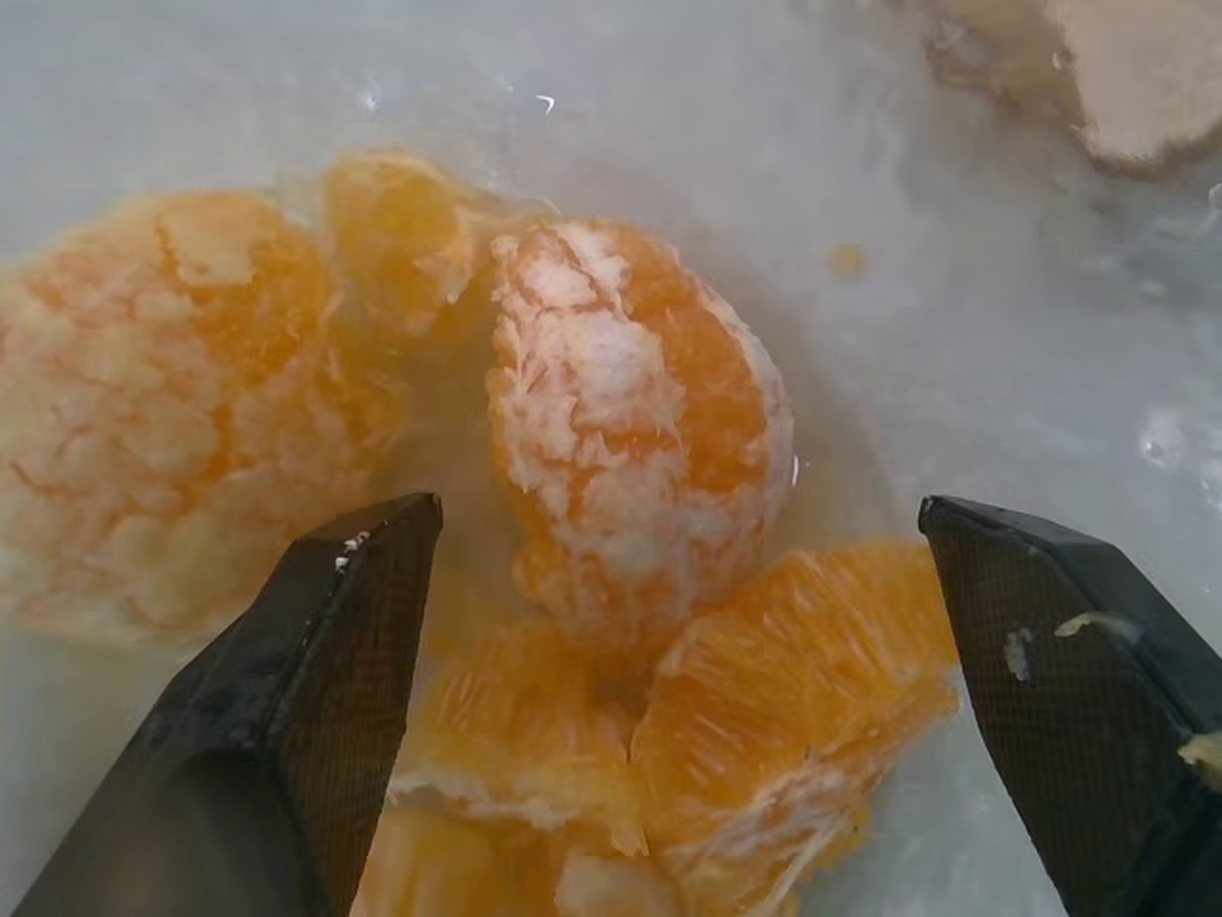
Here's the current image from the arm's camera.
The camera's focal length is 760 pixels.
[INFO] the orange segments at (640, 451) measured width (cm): 3.8
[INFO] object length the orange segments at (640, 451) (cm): 5.4
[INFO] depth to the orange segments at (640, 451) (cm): 8.8
